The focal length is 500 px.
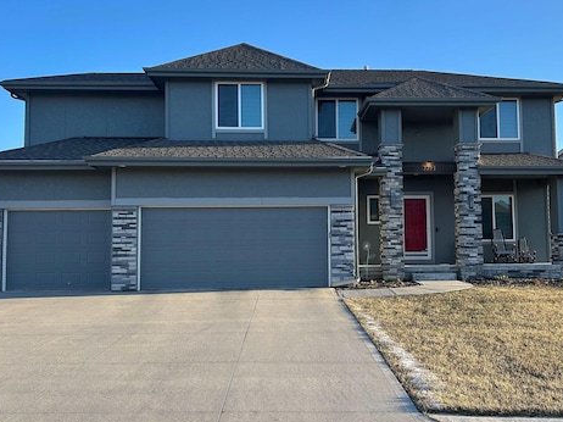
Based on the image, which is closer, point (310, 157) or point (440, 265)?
point (310, 157)

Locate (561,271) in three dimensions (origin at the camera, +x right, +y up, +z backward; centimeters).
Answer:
(834, -180, -1443)

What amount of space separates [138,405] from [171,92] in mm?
11010

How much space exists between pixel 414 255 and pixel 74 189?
1018 centimetres

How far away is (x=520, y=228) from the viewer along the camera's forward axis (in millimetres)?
16324

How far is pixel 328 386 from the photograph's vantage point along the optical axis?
5324 mm

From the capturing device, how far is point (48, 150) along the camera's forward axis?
46.1 feet

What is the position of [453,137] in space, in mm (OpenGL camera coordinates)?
(5543, 2371, -15808)

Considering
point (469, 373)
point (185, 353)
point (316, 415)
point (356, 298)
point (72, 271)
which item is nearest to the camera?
point (316, 415)

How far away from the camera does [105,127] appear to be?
16.0 metres

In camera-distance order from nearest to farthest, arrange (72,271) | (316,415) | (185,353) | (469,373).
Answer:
1. (316,415)
2. (469,373)
3. (185,353)
4. (72,271)

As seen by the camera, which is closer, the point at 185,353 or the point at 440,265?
the point at 185,353

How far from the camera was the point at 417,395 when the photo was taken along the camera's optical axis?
4.89 m

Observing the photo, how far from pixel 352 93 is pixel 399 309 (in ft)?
28.4

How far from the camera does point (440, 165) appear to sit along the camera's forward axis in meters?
14.7

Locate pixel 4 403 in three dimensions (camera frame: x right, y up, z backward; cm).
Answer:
(-265, -185, -504)

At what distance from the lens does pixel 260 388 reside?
17.3ft

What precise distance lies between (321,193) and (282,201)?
1021 mm

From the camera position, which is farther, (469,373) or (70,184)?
(70,184)

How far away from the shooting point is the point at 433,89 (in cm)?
1454

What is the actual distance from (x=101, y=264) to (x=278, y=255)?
454 centimetres

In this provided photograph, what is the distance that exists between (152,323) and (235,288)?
13.5 feet

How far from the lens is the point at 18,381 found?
569 cm
